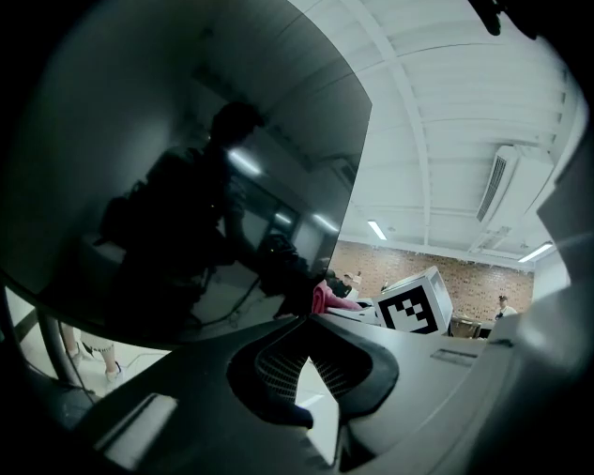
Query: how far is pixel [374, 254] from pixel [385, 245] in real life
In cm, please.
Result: Between pixel [385, 245] and pixel [374, 254], the distance is 47.1 cm.
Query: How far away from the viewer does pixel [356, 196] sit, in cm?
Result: Seen from the camera, pixel [356, 196] lies at a depth of 298.1 cm.
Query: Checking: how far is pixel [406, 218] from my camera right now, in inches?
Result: From the viewpoint of this photo, pixel [406, 218] is 112.5 in away.
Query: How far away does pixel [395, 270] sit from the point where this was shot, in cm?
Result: The estimated depth of pixel [395, 270] from the camera is 372.1 cm.
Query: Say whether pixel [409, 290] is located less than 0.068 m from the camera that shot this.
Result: No.
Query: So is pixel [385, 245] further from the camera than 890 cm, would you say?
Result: No.
